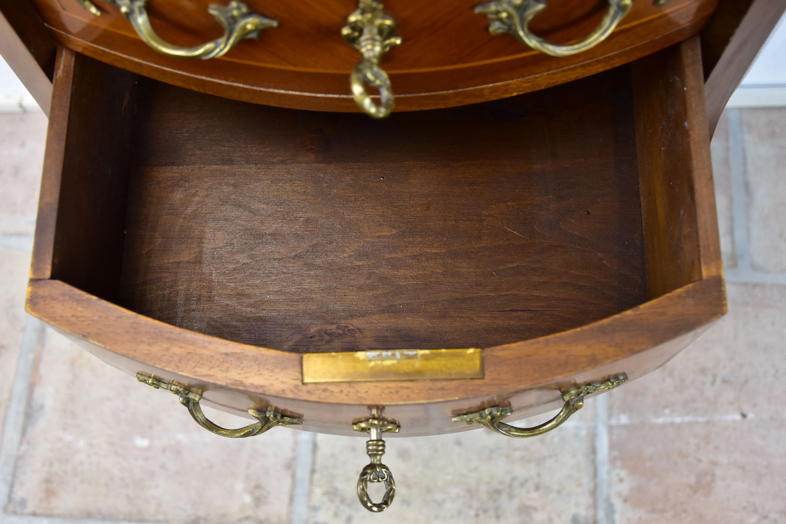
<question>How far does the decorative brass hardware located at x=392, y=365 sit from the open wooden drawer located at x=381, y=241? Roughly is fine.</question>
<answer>6 inches</answer>
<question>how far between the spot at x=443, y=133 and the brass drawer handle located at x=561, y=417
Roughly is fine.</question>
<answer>7 inches</answer>
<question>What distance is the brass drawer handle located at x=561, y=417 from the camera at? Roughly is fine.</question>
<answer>19 inches</answer>
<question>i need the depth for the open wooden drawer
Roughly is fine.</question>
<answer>23 inches</answer>
